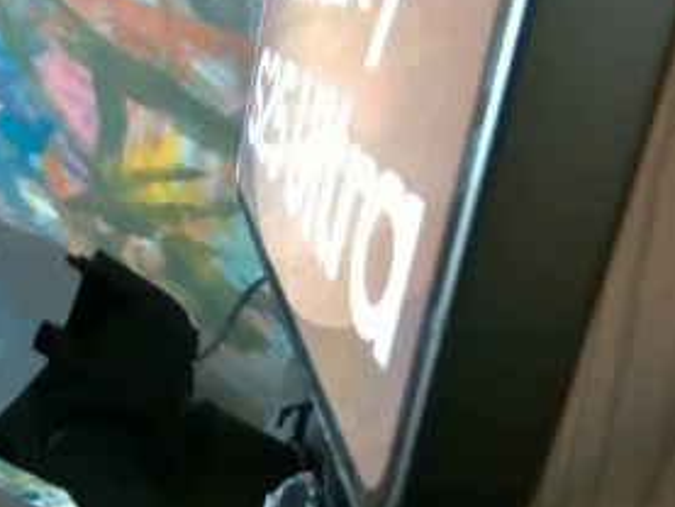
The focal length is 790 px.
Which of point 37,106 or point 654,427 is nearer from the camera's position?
point 654,427

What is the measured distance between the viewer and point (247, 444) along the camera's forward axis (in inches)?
13.95

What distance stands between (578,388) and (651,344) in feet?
0.112

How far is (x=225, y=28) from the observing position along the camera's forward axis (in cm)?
93.6

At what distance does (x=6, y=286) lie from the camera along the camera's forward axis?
287mm

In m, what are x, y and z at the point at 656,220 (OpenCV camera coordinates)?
(0.136, -0.014, 0.336)

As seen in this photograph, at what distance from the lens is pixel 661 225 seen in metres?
0.332

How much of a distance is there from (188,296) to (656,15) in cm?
148.1

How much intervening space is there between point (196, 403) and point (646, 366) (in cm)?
18.6

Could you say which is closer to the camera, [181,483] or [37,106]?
[181,483]

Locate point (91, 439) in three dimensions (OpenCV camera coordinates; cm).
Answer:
(-9.3, 7.0, 29.8)

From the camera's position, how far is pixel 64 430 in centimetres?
29.3

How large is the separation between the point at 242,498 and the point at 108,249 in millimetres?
1159

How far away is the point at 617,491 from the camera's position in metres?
0.276

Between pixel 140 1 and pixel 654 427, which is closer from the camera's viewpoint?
pixel 654 427

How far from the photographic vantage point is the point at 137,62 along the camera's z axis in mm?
1029

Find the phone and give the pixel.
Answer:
[442,130]

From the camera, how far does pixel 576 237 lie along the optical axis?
5.1 cm
